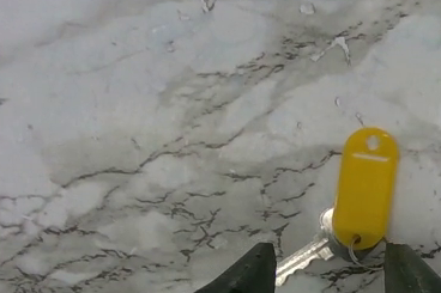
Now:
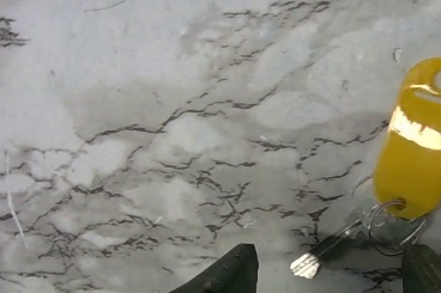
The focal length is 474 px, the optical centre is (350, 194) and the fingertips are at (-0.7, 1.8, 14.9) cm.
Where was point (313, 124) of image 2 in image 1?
[274, 157]
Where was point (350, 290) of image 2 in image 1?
[310, 290]
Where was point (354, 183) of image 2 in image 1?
[309, 201]
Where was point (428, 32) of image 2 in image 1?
[360, 85]
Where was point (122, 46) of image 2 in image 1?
[103, 101]
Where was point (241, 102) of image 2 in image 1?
[212, 143]
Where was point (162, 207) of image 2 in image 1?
[137, 239]
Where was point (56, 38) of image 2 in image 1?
[36, 97]
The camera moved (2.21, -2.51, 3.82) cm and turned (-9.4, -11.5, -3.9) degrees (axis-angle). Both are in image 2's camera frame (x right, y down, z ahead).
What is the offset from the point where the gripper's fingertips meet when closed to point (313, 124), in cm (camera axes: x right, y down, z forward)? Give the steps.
Same point in image 1: (274, 157)
Lens distortion: small
Corrected for the turn = (274, 157) rotated by (9.4, 11.5, 3.9) degrees = (375, 76)
Parallax in x = 375 - 313 = 62 px
Pixels from centre = 375 - 350 = 25 px
Depth = (focal length × move right - pixels from centre × move ahead) / parallax = (474 × 2.21 - 25 × 3.82) / 62 = (1047.54 - 95.5) / 62 = 952.04 / 62 = 15.4 cm
Right of the camera = (x - centre x) × depth / focal length = (313 - 350) × 15.4 / 474 = -1.2 cm
Down from the camera = (y - centre y) × depth / focal length = (124 - 194) × 15.4 / 474 = -2.3 cm
From the fingertips = (right, down, depth) - fingertips = (-1.2, -2.3, 15.4) - (-0.7, 1.8, 14.9) = (-0.5, -4.1, 0.5) cm
Between the fingers? no
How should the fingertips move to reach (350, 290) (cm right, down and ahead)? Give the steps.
Same point in image 1: (310, 290)
Lens distortion: small
Corrected for the turn = (310, 290) rotated by (9.4, 11.5, 3.9) degrees = (402, 211)
Parallax in y = 211 - 290 = -79 px
Pixels from centre = 211 - 194 = 17 px
Depth = (focal length × move down - pixels from centre × move ahead) / parallax = (474 × (-2.51) - 17 × 3.82) / (-79) = (-1189.74 - 64.94) / (-79) = -1254.68 / (-79) = 15.9 cm
Right of the camera = (x - centre x) × depth / focal length = (350 - 350) × 15.9 / 474 = 0.0 cm
Down from the camera = (y - centre y) × depth / focal length = (290 - 194) × 15.9 / 474 = 3.2 cm
From the fingertips = (right, down, depth) - fingertips = (0.0, 3.2, 15.9) - (-0.7, 1.8, 14.9) = (0.7, 1.4, 1.0) cm
Between the fingers? maybe
